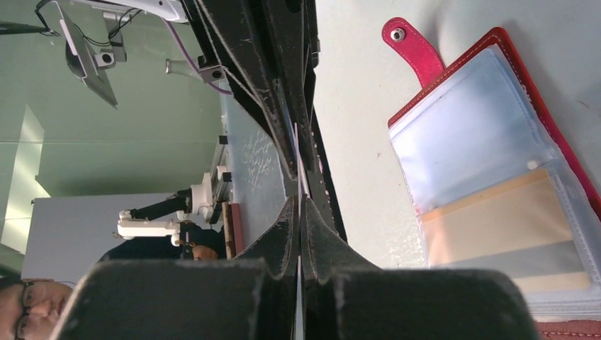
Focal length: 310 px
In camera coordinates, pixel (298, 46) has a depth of 5.6 inches.
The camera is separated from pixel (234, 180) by 33.2 inches.
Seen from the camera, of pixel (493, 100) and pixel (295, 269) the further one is pixel (493, 100).
